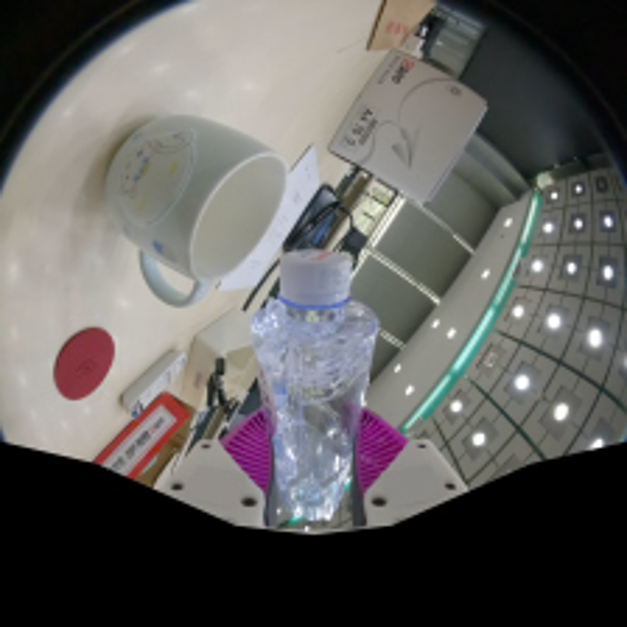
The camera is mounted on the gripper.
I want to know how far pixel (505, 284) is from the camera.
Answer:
Approx. 2.78 m
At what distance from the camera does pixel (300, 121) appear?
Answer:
Approx. 0.26 m
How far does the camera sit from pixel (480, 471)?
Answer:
Approx. 1.46 m
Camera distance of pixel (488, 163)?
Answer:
Approx. 2.81 m
